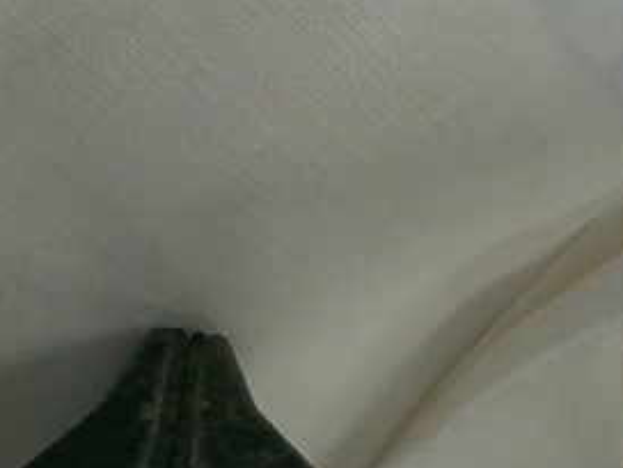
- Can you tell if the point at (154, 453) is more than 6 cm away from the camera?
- yes
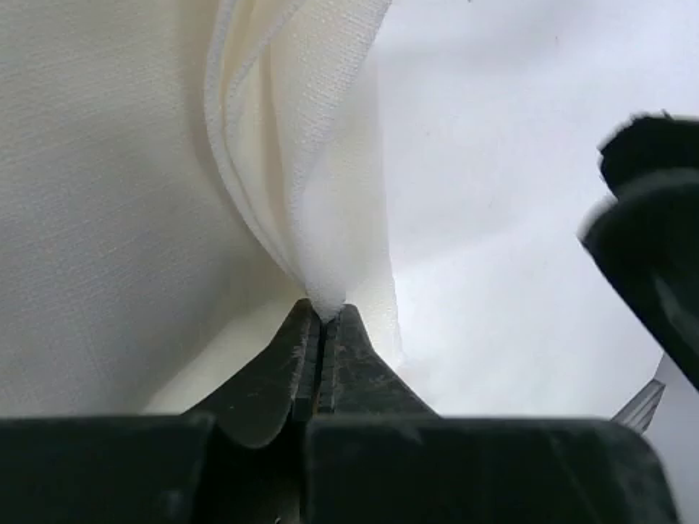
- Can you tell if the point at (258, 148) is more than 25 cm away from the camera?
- no
